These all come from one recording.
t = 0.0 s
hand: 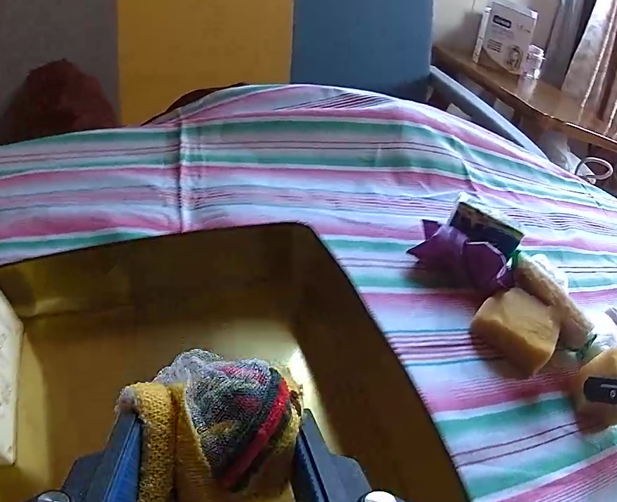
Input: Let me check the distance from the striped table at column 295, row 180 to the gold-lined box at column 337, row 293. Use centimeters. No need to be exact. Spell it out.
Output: Twenty centimetres
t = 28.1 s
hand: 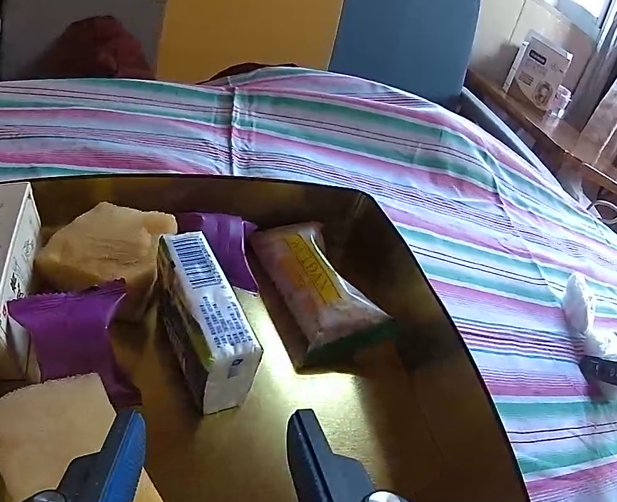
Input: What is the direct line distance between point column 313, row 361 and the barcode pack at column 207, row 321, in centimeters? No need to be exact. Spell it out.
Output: Nine centimetres
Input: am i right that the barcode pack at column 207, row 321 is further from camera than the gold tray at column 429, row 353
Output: No
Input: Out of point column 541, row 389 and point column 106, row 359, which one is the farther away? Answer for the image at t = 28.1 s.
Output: Point column 541, row 389
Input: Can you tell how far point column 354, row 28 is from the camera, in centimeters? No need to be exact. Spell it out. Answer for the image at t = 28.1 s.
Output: Ninety-one centimetres
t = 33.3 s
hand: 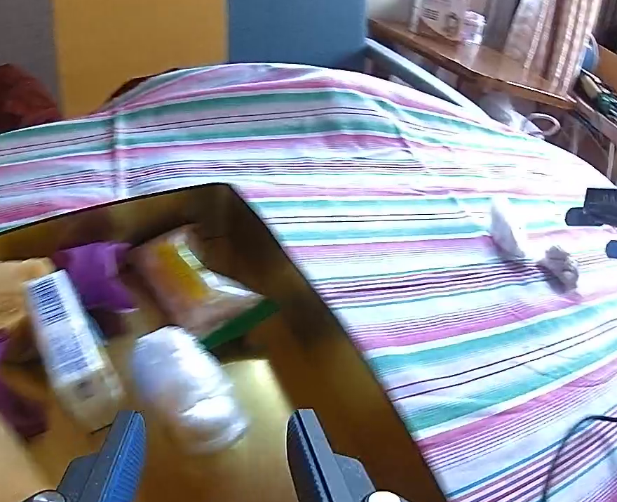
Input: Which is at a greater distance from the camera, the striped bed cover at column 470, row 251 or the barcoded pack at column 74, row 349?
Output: The striped bed cover
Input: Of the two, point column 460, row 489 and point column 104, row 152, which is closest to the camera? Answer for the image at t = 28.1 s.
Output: Point column 460, row 489
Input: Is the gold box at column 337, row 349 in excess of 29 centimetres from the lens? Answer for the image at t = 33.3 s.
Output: No
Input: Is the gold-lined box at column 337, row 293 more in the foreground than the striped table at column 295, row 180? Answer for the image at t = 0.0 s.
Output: Yes
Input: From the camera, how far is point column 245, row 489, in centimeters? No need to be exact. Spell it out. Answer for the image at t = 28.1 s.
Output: Eighteen centimetres
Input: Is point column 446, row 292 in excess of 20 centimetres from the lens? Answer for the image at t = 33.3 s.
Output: Yes
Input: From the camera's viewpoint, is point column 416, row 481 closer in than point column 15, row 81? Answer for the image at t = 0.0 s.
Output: Yes
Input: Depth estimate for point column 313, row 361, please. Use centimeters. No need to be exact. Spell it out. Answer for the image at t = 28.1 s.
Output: Twenty-four centimetres
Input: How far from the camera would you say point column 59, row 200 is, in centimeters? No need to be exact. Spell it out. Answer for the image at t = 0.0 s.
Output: Thirty-six centimetres
